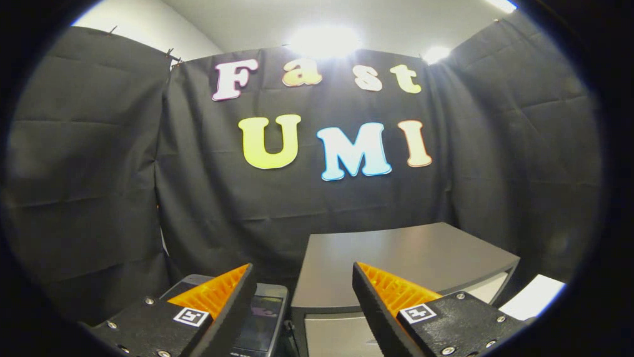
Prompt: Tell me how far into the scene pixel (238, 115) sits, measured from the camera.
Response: Pixel (238, 115) sits about 99.3 cm away.

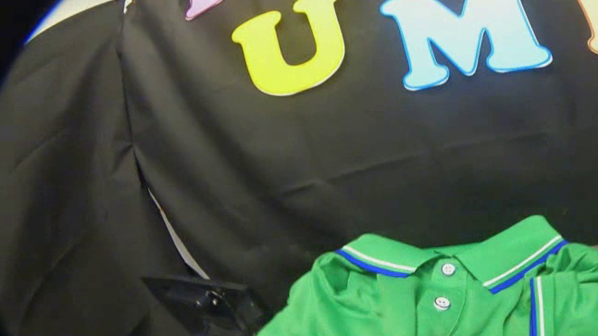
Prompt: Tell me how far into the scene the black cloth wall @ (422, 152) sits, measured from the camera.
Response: The black cloth wall @ (422, 152) sits about 70.6 cm away.

